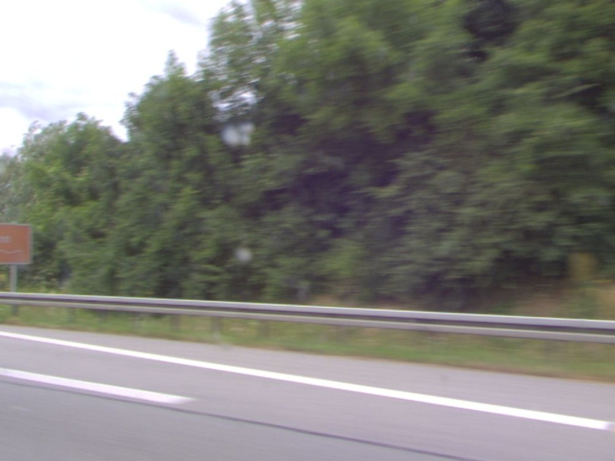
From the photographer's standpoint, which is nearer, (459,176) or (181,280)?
(459,176)

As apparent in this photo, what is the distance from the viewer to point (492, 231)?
13.5 m

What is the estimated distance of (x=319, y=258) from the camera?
55.8 ft

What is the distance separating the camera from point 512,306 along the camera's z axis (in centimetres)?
1339

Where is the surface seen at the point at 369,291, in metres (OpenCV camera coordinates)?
(1.56, 1.46, 15.62)

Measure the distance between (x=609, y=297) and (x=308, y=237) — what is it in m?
7.73

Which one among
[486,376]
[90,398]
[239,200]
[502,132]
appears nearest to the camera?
[90,398]

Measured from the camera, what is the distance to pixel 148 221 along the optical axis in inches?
807

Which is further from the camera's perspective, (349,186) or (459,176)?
(349,186)

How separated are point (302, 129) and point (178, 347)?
816 cm

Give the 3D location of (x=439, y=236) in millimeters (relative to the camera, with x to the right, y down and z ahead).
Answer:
(2981, 112, 14068)

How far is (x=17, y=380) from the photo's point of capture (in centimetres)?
928

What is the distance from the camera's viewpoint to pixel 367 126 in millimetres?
15197

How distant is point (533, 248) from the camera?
13.2m

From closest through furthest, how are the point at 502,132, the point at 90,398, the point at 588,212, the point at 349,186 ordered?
the point at 90,398 < the point at 588,212 < the point at 502,132 < the point at 349,186

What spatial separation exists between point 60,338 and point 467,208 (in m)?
9.25

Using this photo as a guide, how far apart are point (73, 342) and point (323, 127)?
700 centimetres

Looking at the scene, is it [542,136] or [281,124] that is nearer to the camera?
[542,136]

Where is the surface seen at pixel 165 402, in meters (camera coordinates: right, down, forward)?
(-1.60, 1.90, 7.46)

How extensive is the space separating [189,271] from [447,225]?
27.9 feet

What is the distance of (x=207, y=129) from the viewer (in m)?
19.7

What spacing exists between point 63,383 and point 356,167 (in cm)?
967

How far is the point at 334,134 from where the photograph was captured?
15272 mm
